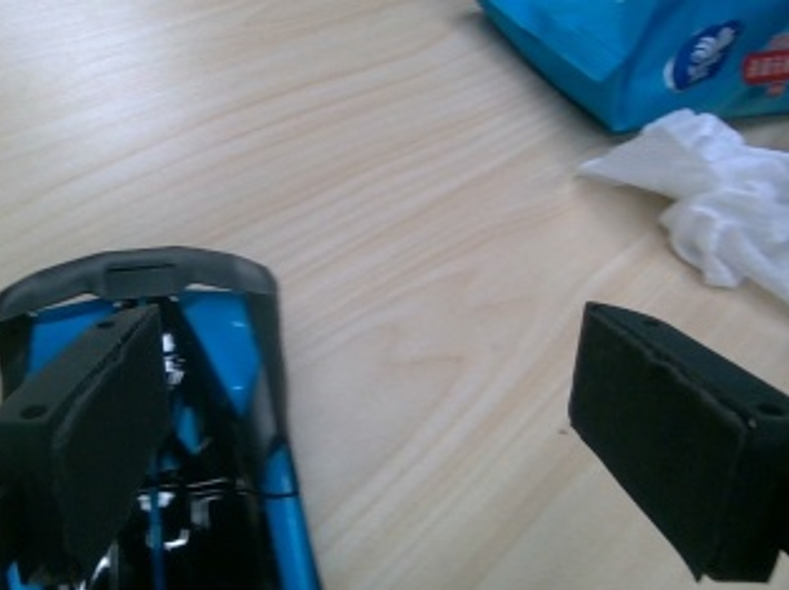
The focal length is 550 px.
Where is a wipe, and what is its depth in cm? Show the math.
Pixel: (747, 232)
Edges: (693, 261), (740, 137)
Size in the image = √((740 - 693)² + (261 - 137)²) = 133 px
Actual size ≈ 4.9 cm
Depth = focal length × actual size / size in the image = 550 × 4.9 / 133 = 20.3 cm
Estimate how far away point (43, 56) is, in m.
0.224
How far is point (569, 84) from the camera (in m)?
0.252
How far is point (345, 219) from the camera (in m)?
0.203
